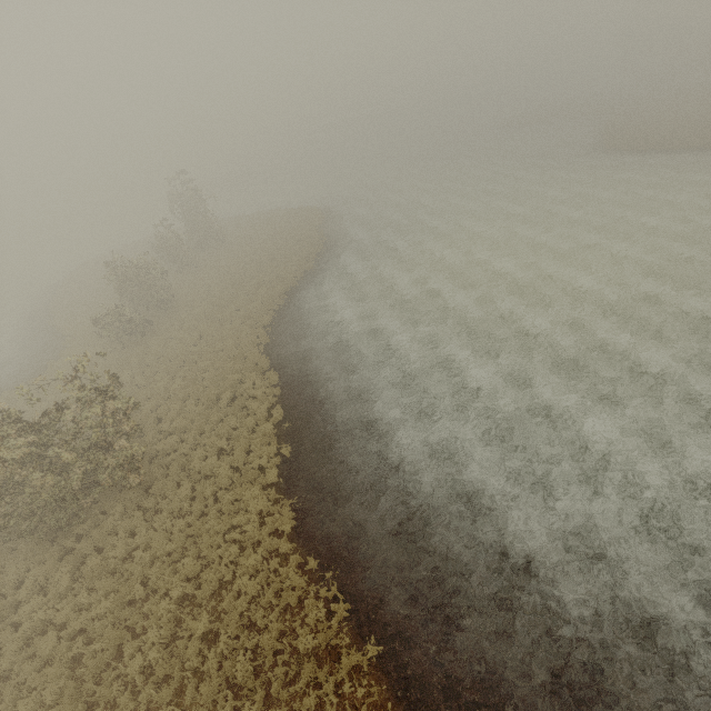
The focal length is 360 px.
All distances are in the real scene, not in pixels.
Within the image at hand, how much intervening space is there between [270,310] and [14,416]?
15097 millimetres

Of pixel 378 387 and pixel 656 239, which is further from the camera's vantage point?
pixel 656 239

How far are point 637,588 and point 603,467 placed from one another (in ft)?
12.3

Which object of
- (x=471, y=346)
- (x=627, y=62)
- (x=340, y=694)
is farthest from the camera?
(x=627, y=62)

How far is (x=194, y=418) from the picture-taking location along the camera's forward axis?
688 inches

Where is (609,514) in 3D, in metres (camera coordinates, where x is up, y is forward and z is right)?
(-4.85, 10.81, 7.72)

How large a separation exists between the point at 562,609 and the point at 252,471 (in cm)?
1072

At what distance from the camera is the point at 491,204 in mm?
34844

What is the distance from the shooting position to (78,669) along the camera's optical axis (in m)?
10.1

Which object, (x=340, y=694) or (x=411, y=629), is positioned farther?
(x=411, y=629)

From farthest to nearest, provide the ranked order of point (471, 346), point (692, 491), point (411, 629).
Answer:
point (471, 346) > point (692, 491) > point (411, 629)

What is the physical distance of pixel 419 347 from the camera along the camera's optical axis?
19125 millimetres

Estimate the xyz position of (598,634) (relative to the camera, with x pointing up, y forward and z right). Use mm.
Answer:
(-6828, 8688, 5932)

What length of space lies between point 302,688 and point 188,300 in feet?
87.6

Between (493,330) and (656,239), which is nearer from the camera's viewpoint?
(493,330)

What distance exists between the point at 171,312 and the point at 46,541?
18.1 meters
